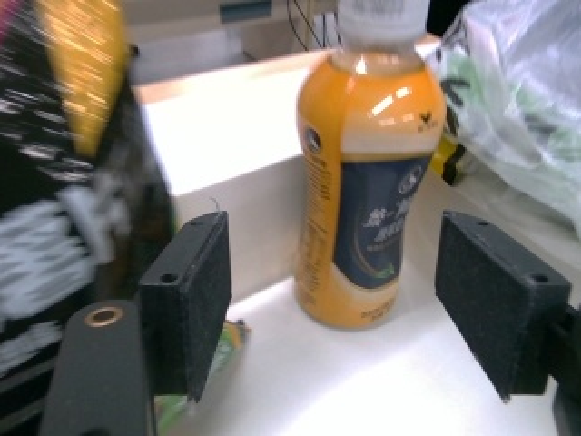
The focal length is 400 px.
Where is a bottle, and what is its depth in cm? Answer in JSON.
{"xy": [369, 104], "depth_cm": 14.0}
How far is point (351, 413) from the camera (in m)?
0.185
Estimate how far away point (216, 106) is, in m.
0.408
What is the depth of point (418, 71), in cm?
14.5
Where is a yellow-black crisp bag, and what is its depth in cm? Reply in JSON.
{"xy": [40, 227], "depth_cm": 9.3}
